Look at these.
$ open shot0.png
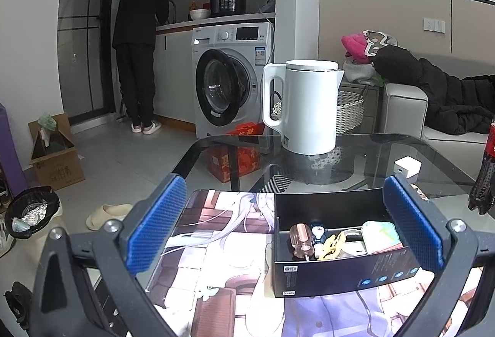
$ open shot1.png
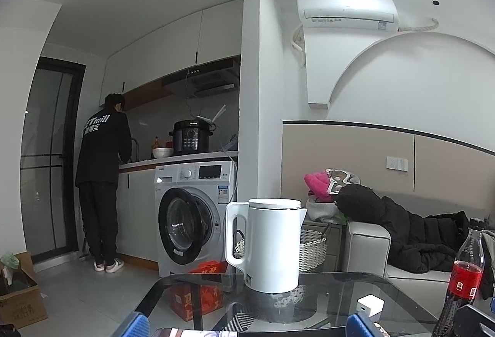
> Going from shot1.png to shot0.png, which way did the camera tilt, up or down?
Down.
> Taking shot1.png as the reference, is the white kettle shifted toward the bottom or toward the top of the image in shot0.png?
Toward the top.
